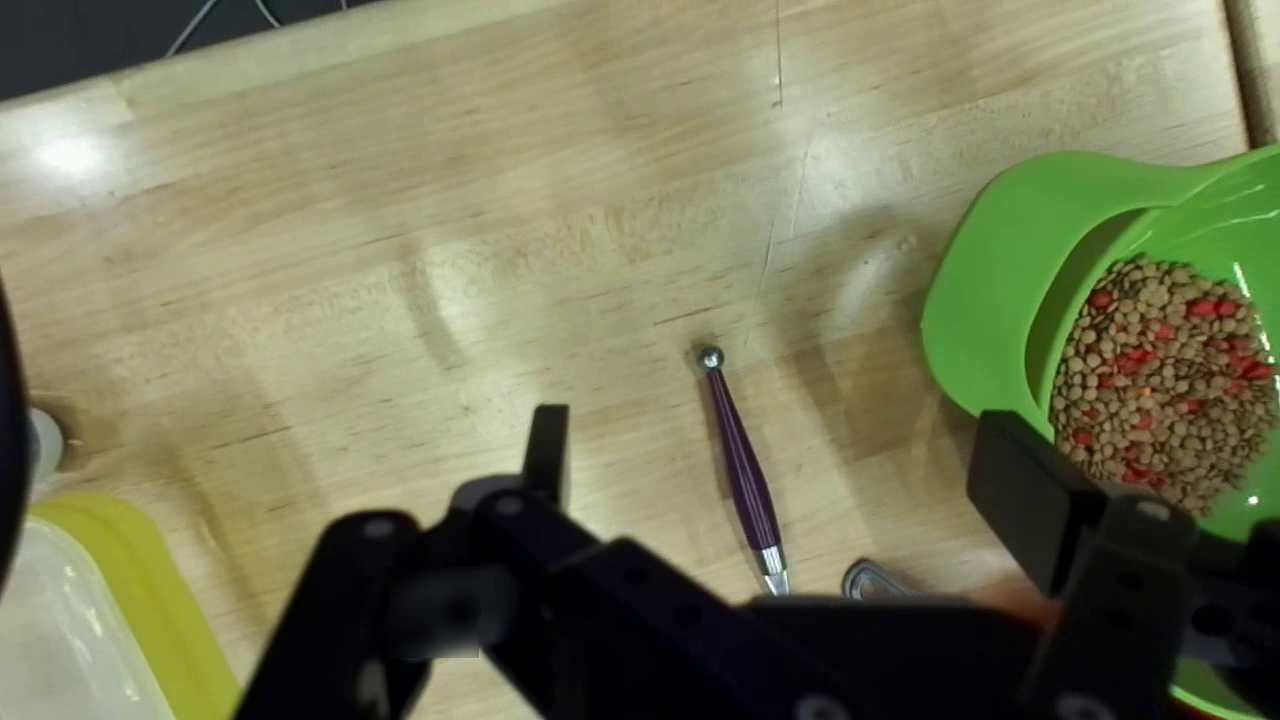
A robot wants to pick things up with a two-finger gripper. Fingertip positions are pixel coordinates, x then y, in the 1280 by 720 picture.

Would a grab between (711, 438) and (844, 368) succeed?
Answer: No

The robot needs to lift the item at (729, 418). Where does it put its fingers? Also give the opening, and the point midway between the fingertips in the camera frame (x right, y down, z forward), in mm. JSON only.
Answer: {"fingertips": [[700, 482], [782, 456]], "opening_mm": 36, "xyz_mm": [42, 45, 302]}

